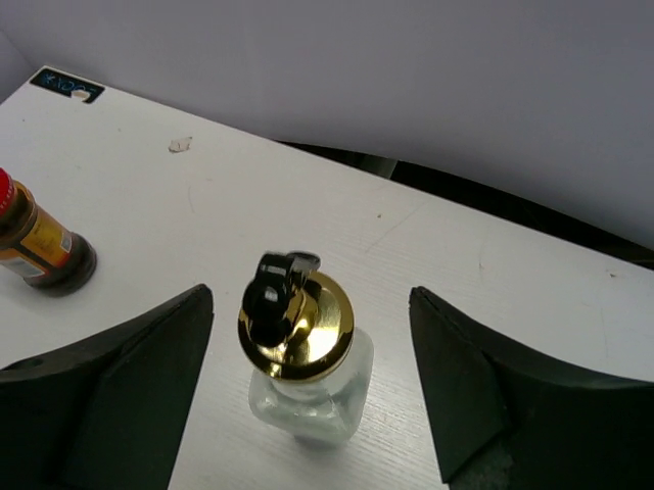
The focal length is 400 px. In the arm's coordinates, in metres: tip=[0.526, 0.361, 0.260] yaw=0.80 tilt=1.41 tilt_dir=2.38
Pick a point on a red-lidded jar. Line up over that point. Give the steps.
Red-lidded jar: at (55, 260)
Going straight down, the gripper lands at: (328, 403)
Gap right in the picture: about -0.251 m
Gap up in the picture: about 0.112 m
Picture right, in the arm's axes = (cos(yaw), sin(yaw)) = (cos(0.80), sin(0.80)) = (0.697, 0.717)
Picture up, in the arm's axes = (-sin(yaw), cos(yaw)) = (-0.717, 0.697)
Move = gap right * picture right + gap up * picture up = -0.251 * (0.697, 0.717) + 0.112 * (-0.717, 0.697) = (-0.255, -0.102) m
Goal = tip + move = (0.526, 0.361) + (-0.255, -0.102) = (0.271, 0.259) m
Distance to move = sqrt((-0.255)^2 + (-0.102)^2) = 0.275 m
Lined up to begin with (within 0.02 m)? 0.275 >= 0.02, so no
